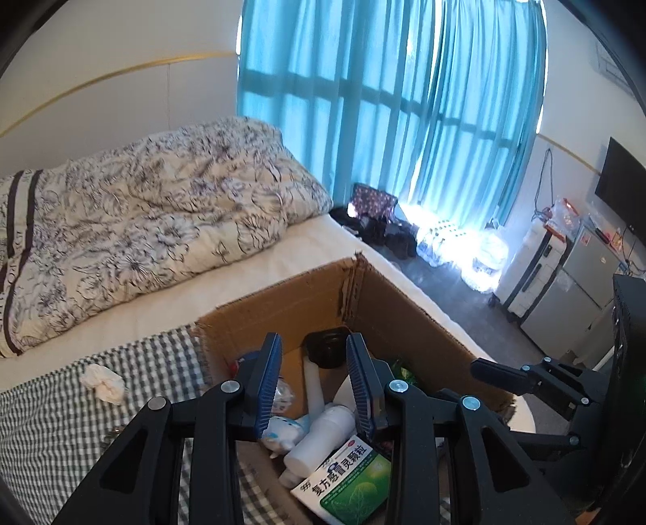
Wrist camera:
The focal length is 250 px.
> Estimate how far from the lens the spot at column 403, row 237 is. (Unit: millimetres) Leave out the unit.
1682
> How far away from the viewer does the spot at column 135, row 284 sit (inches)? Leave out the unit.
16.1
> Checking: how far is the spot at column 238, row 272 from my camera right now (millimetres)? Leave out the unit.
511
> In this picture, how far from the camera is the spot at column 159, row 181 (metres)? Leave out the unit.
0.539
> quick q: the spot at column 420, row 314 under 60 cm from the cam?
yes
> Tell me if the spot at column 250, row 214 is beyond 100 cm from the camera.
no
